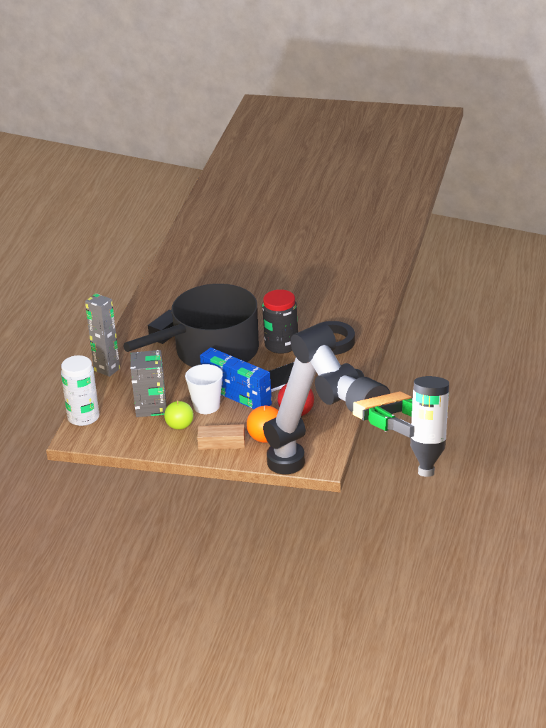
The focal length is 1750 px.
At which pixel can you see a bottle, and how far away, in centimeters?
(429, 421), 317.3 centimeters

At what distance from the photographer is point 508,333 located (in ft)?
18.65

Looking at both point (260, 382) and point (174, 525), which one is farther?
point (174, 525)

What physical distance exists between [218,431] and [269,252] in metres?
0.81

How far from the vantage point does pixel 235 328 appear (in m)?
3.99

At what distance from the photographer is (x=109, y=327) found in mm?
3985

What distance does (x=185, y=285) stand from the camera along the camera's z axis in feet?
14.29

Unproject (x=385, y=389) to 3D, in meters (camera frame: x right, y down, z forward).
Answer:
(0.215, 0.048, 3.333)

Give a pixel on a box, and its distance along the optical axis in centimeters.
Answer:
[102, 334], 398.0 centimeters

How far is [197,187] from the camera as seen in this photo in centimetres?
477.1

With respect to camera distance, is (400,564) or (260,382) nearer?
(260,382)

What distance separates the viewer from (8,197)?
21.653ft

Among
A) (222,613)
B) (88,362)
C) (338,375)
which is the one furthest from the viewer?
(222,613)

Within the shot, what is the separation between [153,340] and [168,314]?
0.25 m

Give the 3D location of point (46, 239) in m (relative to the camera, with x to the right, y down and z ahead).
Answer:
(-0.819, -0.449, 6.323)

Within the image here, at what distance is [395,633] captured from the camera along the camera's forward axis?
14.952ft

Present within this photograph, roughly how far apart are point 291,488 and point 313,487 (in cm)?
137.3

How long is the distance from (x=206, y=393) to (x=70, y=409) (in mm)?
305

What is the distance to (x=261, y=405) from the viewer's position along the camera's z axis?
153.21 inches
